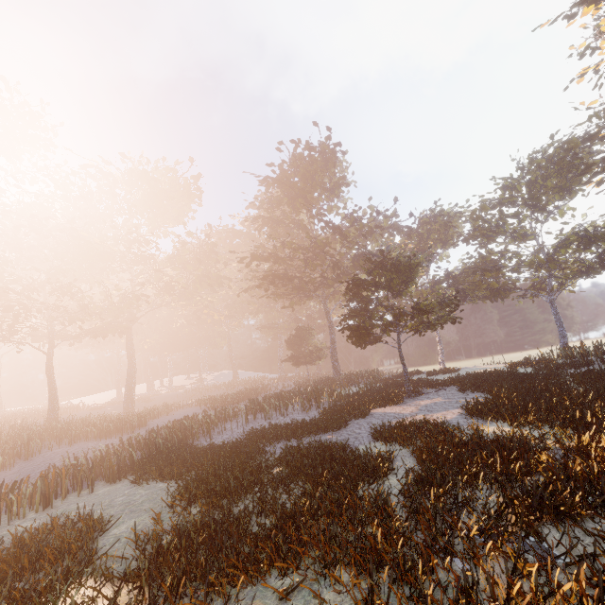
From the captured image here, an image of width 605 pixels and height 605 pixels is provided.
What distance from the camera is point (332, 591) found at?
4004 mm

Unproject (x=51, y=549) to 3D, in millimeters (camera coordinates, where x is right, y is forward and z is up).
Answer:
(-5241, 6316, -5162)

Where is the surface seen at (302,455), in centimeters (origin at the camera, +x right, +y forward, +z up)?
(-2, 989, -499)

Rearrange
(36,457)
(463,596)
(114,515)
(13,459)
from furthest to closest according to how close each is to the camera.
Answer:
(36,457) → (13,459) → (114,515) → (463,596)

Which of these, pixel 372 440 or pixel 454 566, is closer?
pixel 454 566

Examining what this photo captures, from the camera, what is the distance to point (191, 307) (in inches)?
2111

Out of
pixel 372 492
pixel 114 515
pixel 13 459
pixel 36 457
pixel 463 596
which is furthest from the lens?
pixel 36 457

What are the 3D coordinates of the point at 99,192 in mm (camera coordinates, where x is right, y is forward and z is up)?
(-25849, 38562, 14039)

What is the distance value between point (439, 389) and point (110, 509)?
16.3 metres

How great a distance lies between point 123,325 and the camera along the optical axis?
3922 centimetres

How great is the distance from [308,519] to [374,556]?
213 cm

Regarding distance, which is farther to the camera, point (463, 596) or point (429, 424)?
point (429, 424)

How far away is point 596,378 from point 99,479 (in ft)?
70.5

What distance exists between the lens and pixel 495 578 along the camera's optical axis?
380cm

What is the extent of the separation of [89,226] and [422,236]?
39035 millimetres

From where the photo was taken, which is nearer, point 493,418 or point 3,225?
point 493,418

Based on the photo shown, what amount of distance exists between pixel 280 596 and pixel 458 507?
3129 millimetres

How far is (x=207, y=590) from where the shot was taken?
4348mm

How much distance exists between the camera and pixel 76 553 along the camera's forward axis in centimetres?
608

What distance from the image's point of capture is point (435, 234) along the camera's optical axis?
122 ft

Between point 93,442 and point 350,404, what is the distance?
20.3 metres

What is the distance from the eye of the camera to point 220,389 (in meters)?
54.0

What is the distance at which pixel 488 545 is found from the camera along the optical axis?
393 centimetres
